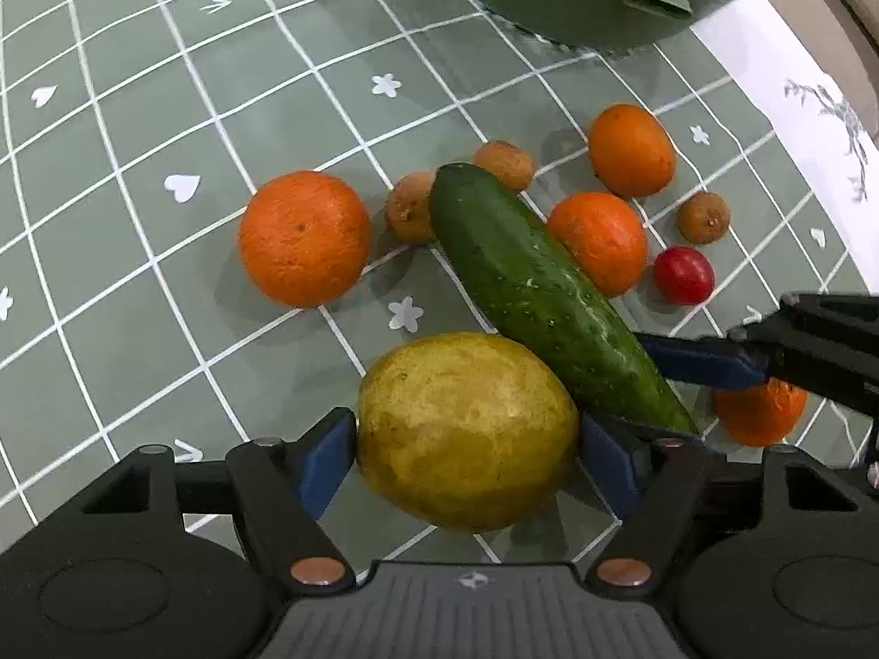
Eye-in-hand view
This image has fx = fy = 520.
Q: Which direction, left or right, would a camera pan that heads toward the small red fruit at [681, 269]?
A: Right
Q: If this image had been mistakenly mirrored left-to-right, on which side of the small red fruit at [681, 269] would the rough yellow-green round fruit at [468, 429] appear, left or right?
A: Right
Q: Would the rough yellow-green round fruit at [468, 429] need a longer hook than the small red fruit at [681, 269] to pull it in to the camera?
A: No
Q: If the small red fruit at [681, 269] were tagged 'small' and the rough yellow-green round fruit at [468, 429] tagged 'large', would the tags be wrong?
A: No
